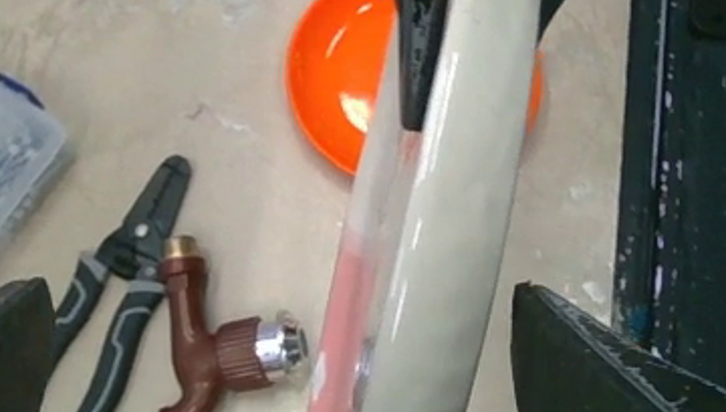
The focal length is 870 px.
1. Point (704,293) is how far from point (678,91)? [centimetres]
Somewhere around 12.3 cm.
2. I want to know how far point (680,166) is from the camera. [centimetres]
Roughly 51.6 cm from the viewpoint.
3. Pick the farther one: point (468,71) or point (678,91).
My answer is point (678,91).
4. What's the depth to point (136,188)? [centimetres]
Depth: 51.2 cm.
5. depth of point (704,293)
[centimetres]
Somewhere near 49.2 cm.
